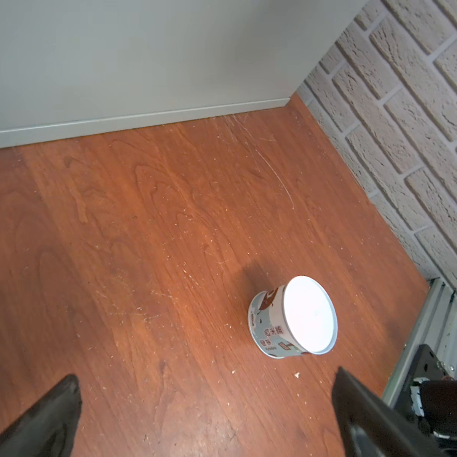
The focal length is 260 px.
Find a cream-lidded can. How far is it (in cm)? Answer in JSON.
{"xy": [291, 313], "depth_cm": 25.7}
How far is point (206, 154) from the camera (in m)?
0.383
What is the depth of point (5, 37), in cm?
18.0
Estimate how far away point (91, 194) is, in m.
0.275
